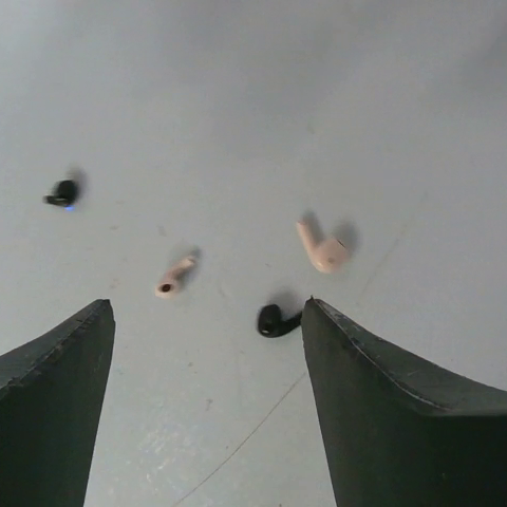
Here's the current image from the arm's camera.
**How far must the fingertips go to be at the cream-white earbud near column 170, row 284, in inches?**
4.8 in

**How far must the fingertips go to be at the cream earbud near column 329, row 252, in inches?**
4.2 in

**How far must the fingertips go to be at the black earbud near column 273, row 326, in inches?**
4.0 in

